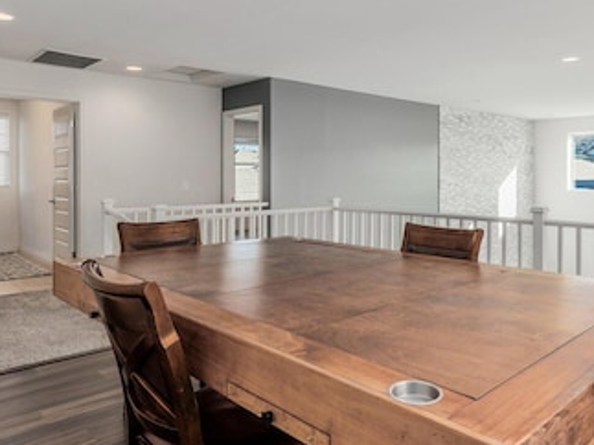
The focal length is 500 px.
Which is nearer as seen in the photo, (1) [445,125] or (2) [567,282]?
(2) [567,282]

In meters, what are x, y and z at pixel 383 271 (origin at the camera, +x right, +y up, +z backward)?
(0.36, -0.19, -2.04)

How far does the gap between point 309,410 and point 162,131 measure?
5464 millimetres

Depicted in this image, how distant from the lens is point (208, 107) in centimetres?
632

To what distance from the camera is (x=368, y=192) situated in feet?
21.3

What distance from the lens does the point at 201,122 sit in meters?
6.28

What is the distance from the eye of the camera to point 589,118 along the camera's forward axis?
27.3ft

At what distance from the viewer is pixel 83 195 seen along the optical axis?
18.5 ft

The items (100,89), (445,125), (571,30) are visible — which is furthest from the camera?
(445,125)

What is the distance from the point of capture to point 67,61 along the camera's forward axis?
5.11 metres

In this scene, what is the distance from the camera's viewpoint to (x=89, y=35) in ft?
13.3

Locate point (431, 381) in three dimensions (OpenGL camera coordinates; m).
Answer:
(0.25, -0.29, -0.94)

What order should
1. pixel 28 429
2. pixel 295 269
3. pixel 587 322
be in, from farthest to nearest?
pixel 28 429, pixel 295 269, pixel 587 322

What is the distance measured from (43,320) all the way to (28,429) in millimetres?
1970

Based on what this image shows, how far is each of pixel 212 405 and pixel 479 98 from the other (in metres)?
6.02

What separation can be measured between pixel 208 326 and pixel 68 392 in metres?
2.20

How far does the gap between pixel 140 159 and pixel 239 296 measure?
4.69 metres

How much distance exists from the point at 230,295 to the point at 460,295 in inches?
29.0

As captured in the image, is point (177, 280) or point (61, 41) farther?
point (61, 41)

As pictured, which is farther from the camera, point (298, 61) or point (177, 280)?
point (298, 61)

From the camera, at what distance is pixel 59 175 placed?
6351 millimetres

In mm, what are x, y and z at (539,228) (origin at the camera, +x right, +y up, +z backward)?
(1691, -41, -3353)

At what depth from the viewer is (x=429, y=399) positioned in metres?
0.86
